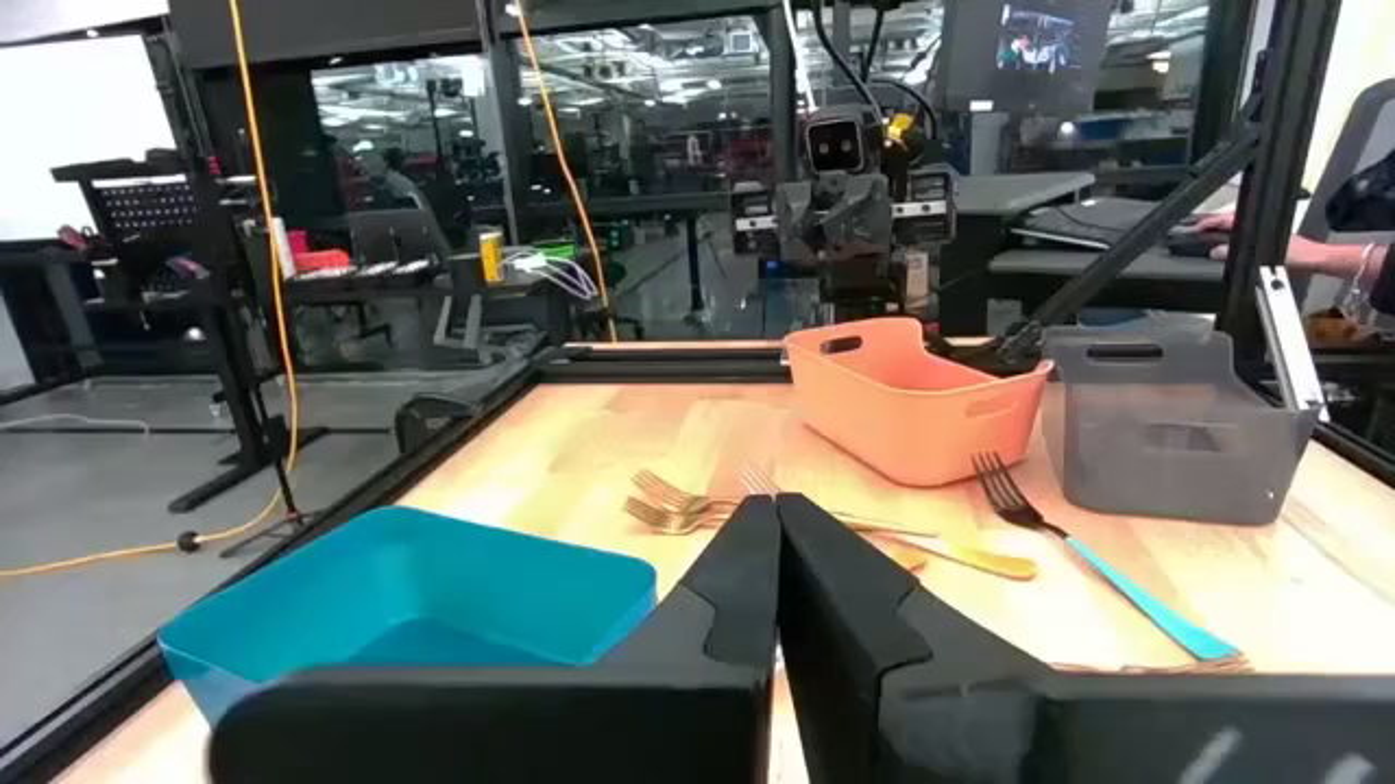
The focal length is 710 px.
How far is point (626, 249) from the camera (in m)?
3.738
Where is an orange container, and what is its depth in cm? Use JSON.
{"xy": [918, 412], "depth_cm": 49.0}
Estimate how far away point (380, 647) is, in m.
0.381
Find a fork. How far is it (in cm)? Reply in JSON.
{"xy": [1010, 501], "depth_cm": 48.6}
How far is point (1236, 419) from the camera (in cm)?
44.9
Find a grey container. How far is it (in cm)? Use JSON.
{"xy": [1173, 447], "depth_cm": 46.4}
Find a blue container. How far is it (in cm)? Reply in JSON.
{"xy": [419, 589], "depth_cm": 39.9}
